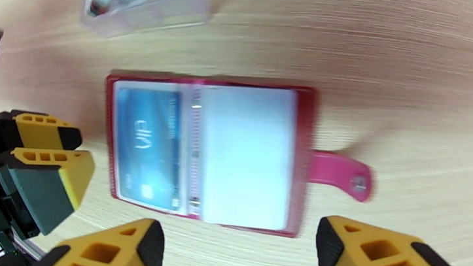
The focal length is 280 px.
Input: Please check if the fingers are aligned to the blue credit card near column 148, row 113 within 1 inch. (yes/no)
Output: no
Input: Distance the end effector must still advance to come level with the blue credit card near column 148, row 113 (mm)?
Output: 102 millimeters
